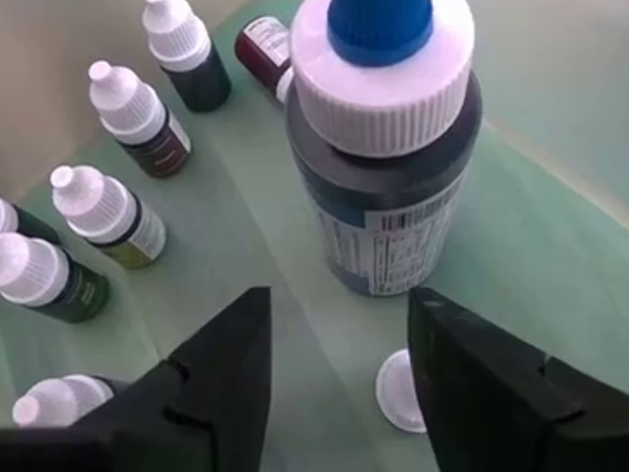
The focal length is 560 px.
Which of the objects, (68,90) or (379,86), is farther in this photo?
(68,90)

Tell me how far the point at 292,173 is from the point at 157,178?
46 millimetres

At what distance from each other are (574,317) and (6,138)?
0.198 meters

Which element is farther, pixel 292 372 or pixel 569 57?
pixel 569 57

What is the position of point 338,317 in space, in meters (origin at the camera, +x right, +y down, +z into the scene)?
(0.007, 0.023, 0.164)

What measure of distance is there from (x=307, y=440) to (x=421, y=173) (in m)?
0.091

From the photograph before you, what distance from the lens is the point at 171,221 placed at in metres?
0.181

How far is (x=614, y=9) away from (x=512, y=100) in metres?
0.049

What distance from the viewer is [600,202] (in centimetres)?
16.6

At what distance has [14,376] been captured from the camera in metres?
0.169

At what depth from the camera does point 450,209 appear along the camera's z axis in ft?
0.401

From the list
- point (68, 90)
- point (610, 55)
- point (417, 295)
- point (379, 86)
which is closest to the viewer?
point (379, 86)

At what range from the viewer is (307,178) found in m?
0.104

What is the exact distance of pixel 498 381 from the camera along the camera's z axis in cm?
7.0

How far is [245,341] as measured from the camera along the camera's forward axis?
0.080 meters

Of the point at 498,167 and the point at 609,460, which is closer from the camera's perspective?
the point at 609,460

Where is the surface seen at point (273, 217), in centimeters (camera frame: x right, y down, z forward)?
(-1.3, -0.6, 17.7)

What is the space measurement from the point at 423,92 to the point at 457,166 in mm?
24

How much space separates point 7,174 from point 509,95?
174 mm

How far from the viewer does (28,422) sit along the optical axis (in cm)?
12.4

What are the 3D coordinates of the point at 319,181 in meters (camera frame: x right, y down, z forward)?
(0.001, -0.010, 0.100)

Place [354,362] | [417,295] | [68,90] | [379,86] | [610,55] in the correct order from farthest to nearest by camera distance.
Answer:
1. [68,90]
2. [610,55]
3. [354,362]
4. [417,295]
5. [379,86]

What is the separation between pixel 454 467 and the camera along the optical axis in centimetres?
8.5
